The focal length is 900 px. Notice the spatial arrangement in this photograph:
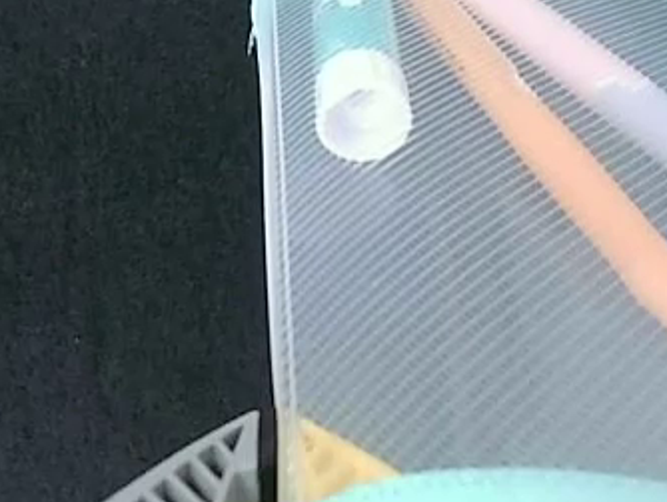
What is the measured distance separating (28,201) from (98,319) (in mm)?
40

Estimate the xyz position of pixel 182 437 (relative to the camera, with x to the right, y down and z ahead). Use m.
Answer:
(-0.046, 0.056, 0.270)

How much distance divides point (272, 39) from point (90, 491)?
5.70 inches

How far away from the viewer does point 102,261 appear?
26.9 centimetres

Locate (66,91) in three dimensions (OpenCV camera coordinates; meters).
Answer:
(-0.078, -0.046, 0.268)

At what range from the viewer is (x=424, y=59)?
227mm

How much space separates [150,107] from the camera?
0.267 meters

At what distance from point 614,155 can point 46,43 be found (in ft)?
0.537

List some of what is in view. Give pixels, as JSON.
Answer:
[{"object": "pouch", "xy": [536, 289]}]

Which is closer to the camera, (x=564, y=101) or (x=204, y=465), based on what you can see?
(x=204, y=465)

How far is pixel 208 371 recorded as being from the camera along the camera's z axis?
269mm

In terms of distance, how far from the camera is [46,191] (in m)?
0.269

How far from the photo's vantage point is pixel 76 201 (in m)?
0.269

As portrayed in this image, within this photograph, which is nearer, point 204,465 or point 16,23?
point 204,465

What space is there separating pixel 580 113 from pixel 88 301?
0.491ft

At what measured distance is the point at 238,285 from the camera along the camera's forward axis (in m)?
0.268

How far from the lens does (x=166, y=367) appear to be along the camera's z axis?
26.9 cm

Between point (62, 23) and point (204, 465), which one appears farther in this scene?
point (62, 23)
